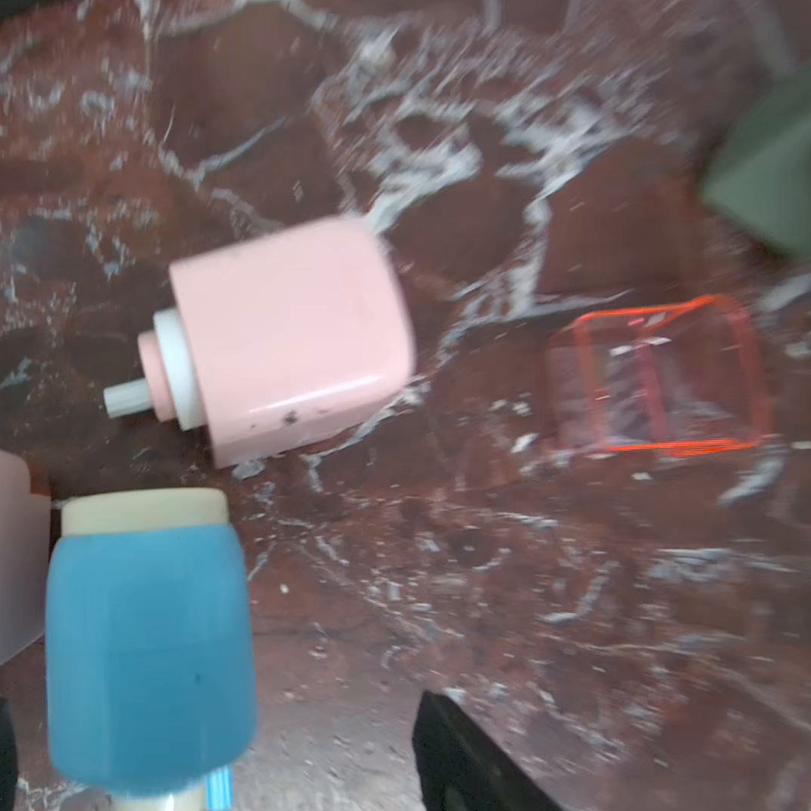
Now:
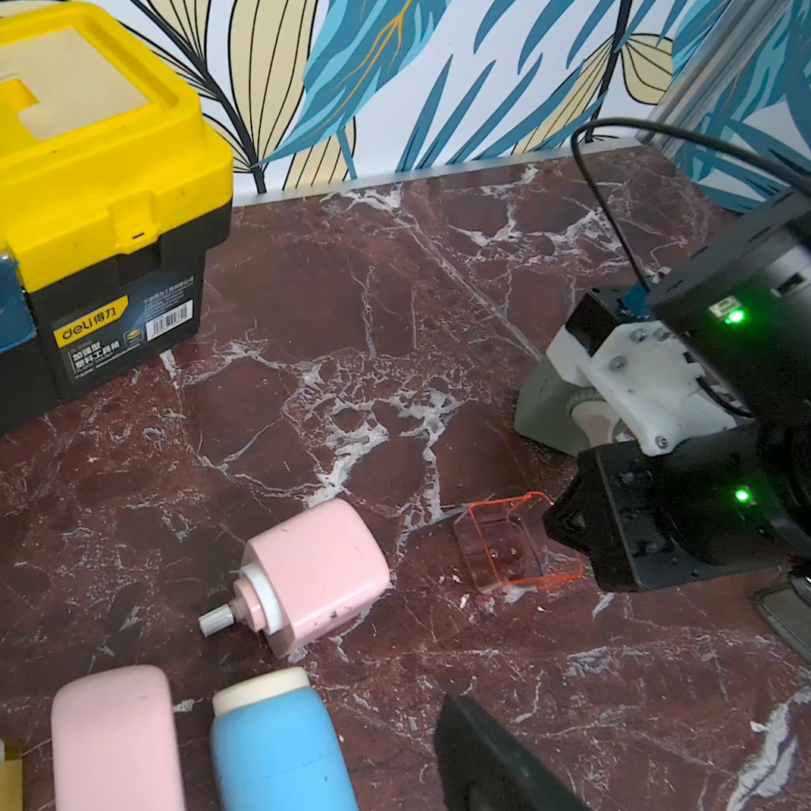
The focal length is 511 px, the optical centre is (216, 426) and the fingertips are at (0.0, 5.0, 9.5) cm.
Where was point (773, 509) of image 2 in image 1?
out of view
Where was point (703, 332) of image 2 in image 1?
out of view
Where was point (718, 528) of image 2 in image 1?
out of view
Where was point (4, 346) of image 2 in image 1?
out of view
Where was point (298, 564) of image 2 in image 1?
[246, 323]
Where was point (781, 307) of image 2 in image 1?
out of view
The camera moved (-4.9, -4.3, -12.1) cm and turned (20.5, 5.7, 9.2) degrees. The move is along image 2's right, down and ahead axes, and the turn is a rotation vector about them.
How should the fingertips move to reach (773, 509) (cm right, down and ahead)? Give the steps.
Match in image 1: out of view, so can't triangulate
Depth ≈ 19.9 cm
Right of the camera ≈ 21.8 cm
Down from the camera ≈ 3.0 cm
Offset = (right, down, depth) - fingertips = (21.8, 3.0, 19.9) - (0.0, 5.0, 9.5) = (21.8, -2.0, 10.4) cm
Is that point where the fingertips would close? no
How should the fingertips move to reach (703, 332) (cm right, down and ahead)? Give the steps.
Match in image 1: out of view, so can't triangulate
Depth ≈ 18.2 cm
Right of the camera ≈ 17.4 cm
Down from the camera ≈ -3.2 cm
Offset = (right, down, depth) - fingertips = (17.4, -3.2, 18.2) - (0.0, 5.0, 9.5) = (17.4, -8.2, 8.7) cm
Is that point where the fingertips would close? no
